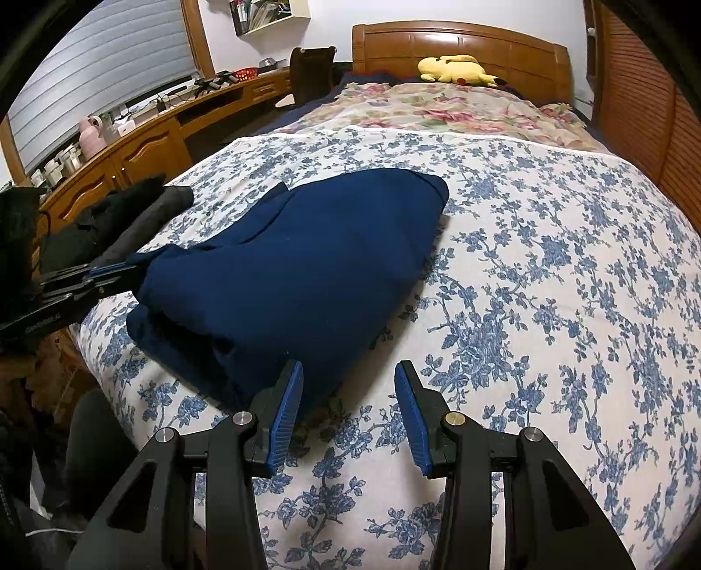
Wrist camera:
(1) How far does the desk at (145,145) lie from the point of view of this shot?
(A) 55.5 cm (B) 38.1 cm (C) 80.8 cm
Solution: C
(2) Compare the point at (204,121) with the point at (470,303): which one is closer to the camera?
(A) the point at (204,121) (B) the point at (470,303)
Solution: B
(3) Camera distance of the pink floral cover at (443,109)?
(A) 182.1 cm (B) 89.1 cm (C) 43.6 cm
Solution: B
